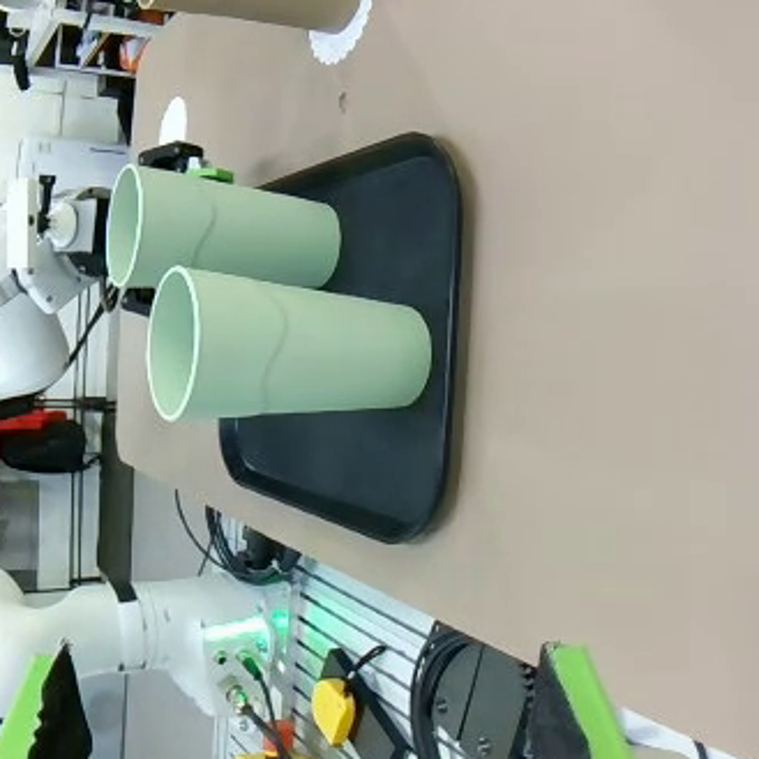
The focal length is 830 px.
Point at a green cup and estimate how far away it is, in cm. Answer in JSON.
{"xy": [241, 347], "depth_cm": 44.2}
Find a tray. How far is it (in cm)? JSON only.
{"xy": [367, 471], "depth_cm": 57.4}
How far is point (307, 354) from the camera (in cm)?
46.5
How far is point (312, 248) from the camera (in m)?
0.602
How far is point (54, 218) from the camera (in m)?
0.670
